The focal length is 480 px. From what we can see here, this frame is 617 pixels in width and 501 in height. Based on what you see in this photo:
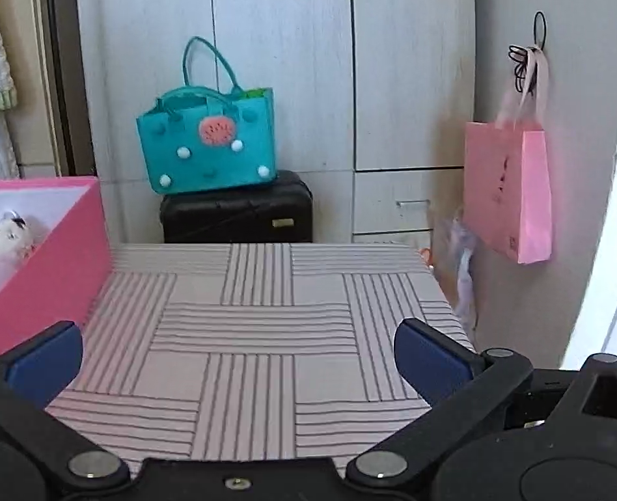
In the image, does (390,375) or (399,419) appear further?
(390,375)

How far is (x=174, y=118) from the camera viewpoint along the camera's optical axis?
1019 mm

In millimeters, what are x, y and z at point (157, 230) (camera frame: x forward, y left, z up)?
(1337, 428, 56)

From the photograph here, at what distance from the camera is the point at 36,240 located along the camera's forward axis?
0.507m

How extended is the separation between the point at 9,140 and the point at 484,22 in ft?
4.728

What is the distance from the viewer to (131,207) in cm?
129.7

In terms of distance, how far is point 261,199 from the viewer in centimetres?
110.9

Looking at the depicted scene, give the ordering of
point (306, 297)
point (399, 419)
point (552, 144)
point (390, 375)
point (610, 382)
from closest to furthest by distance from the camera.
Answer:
point (610, 382) < point (399, 419) < point (390, 375) < point (306, 297) < point (552, 144)

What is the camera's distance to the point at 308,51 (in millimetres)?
1168

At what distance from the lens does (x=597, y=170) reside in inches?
28.86

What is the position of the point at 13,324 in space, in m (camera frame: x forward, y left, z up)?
(0.291, 0.203, -0.055)

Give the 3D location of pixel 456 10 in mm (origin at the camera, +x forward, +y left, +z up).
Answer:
(1156, -421, 633)

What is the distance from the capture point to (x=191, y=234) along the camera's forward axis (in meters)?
1.102

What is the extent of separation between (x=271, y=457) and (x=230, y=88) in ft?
3.448

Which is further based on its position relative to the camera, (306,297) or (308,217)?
(308,217)

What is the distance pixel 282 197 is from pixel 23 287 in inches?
32.85

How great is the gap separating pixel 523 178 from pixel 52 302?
0.830 metres

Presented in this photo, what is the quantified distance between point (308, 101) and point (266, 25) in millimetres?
226

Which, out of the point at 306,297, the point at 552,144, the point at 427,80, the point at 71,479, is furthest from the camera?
the point at 427,80

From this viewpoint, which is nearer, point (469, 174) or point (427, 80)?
point (469, 174)

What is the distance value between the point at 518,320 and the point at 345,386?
2.734 feet

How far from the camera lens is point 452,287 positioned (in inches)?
53.32

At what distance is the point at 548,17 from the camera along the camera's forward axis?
837 mm
